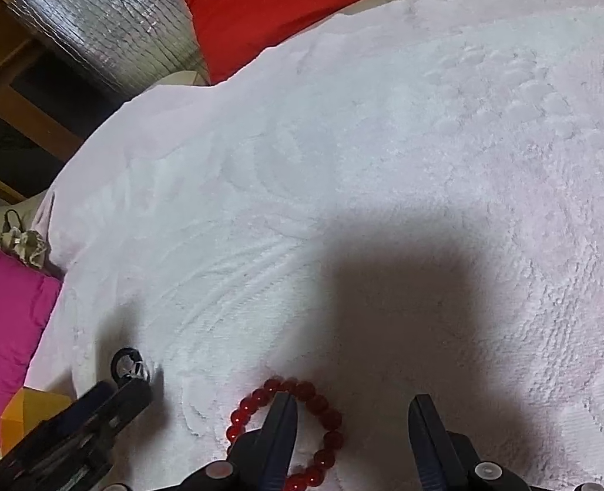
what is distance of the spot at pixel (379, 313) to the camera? 16.6 cm
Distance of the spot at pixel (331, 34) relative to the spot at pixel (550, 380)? 40.9 cm
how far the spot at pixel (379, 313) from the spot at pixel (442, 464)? 9.3 cm
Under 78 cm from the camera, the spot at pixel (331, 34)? Yes
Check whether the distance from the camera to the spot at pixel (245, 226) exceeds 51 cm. No
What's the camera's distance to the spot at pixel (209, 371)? 20.7 cm
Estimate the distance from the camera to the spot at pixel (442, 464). 7.7 cm
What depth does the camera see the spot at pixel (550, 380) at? 11.0 cm
